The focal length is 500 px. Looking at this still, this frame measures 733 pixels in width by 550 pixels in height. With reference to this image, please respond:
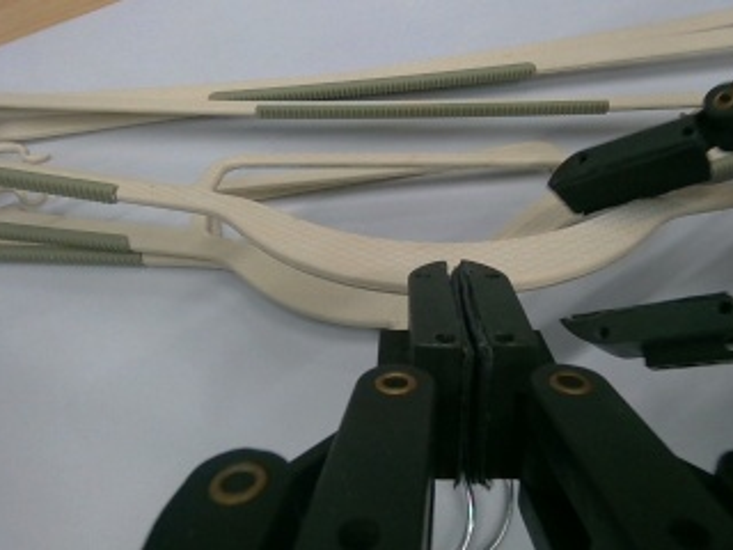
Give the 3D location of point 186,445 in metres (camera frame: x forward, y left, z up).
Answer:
(0.171, 0.060, -0.057)

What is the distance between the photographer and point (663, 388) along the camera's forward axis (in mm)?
165

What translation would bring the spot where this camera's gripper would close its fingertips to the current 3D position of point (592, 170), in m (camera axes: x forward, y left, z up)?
(0.011, -0.040, 0.034)

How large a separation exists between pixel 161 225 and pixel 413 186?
10.4 centimetres

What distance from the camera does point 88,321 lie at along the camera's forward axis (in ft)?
0.64

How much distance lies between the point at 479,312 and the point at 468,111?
0.16 metres

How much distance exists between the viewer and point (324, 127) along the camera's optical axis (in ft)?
0.75

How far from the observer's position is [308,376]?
178mm

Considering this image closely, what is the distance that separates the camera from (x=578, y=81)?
22.9 centimetres

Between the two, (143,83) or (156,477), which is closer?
(156,477)

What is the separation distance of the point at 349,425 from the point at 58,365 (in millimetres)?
166

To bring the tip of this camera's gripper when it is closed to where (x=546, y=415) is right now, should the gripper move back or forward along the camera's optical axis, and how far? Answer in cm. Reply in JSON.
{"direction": "back", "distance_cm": 4.9}

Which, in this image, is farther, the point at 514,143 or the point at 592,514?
the point at 514,143

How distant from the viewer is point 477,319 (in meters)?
0.08

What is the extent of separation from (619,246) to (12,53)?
0.30m

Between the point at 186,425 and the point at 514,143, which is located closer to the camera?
the point at 186,425

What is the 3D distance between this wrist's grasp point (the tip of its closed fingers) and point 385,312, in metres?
0.07

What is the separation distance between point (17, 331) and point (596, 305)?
0.22 meters

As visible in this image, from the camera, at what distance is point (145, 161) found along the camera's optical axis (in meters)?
0.23

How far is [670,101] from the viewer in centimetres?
21.1

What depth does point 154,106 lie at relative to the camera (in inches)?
9.19

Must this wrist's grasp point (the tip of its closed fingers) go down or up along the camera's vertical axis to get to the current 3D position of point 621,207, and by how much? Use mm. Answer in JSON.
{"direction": "up", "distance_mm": 26}

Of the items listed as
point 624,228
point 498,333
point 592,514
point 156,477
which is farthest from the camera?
point 156,477

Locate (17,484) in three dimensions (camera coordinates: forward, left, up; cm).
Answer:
(17.0, 11.3, -6.8)

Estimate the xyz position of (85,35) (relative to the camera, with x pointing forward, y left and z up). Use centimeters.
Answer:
(26.6, 14.4, 12.4)

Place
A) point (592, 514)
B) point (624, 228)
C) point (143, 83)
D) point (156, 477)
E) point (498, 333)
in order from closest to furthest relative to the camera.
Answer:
1. point (592, 514)
2. point (498, 333)
3. point (624, 228)
4. point (156, 477)
5. point (143, 83)

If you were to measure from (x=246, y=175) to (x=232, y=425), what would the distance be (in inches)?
4.13
